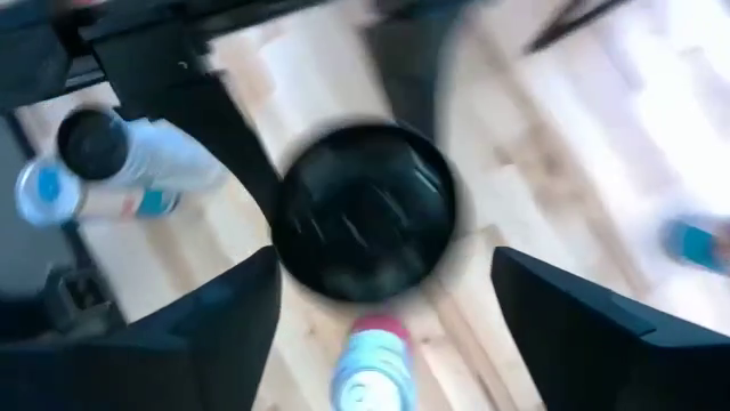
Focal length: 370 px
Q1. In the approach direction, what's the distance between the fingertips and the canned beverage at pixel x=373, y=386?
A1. 11.2 centimeters.

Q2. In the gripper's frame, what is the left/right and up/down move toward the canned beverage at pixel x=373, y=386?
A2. Left by 0.3 centimeters / down by 16.6 centimeters.

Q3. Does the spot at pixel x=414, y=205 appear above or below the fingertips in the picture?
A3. Above.

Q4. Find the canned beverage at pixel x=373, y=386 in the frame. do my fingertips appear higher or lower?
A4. Higher.

